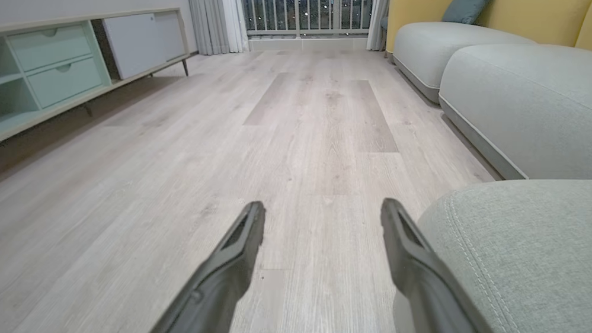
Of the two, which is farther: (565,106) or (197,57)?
(197,57)

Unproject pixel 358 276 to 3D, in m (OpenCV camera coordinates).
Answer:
(0.146, 0.257, 0.682)

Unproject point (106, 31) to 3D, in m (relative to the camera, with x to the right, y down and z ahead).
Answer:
(-1.014, -0.729, 1.637)

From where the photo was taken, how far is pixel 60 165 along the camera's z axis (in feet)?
4.239

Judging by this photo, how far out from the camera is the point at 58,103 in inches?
54.93

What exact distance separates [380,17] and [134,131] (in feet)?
9.914

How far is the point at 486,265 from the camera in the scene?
26.5 cm

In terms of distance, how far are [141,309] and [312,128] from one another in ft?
3.431

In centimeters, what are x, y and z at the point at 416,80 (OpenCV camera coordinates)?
(77.3, -54.5, 181.8)

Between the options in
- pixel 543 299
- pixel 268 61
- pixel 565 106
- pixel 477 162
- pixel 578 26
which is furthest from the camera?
pixel 268 61

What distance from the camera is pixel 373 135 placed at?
4.443ft

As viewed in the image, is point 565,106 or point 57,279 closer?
point 565,106

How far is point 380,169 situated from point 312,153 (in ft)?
0.976

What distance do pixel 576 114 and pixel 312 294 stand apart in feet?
2.420

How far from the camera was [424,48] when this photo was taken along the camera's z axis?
1698 millimetres

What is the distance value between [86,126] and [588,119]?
209.0 centimetres

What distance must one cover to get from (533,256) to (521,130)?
2.406ft

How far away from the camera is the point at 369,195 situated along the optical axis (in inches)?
37.63

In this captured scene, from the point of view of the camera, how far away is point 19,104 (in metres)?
1.298

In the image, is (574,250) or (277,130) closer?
(574,250)

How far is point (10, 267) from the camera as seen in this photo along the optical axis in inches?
31.41

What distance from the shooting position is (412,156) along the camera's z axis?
3.802 ft

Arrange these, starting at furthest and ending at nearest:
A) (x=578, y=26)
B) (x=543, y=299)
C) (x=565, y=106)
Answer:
(x=578, y=26), (x=565, y=106), (x=543, y=299)
